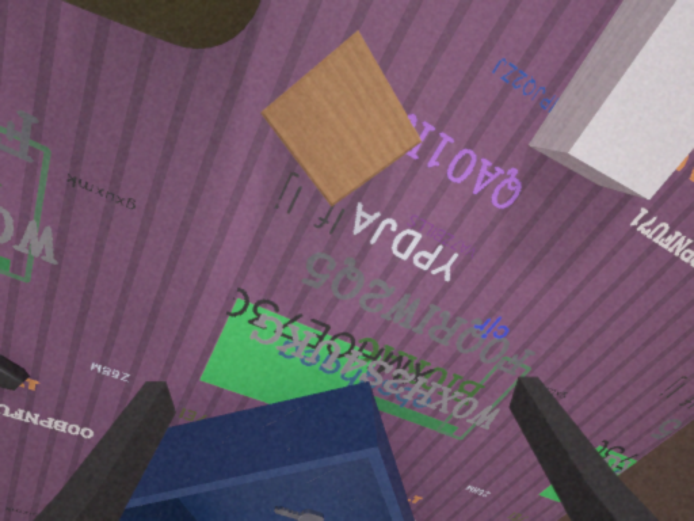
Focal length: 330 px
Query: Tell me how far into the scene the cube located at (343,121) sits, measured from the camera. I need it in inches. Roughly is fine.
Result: ~5 in
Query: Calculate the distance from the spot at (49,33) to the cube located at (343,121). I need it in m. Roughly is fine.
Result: ~0.14 m
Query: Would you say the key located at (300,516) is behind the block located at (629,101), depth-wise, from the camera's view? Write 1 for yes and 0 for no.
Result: 1
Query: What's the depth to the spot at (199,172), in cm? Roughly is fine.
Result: ~17 cm
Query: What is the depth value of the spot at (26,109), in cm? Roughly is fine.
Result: ~15 cm
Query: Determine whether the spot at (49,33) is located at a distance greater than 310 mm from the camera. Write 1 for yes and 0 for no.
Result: 0
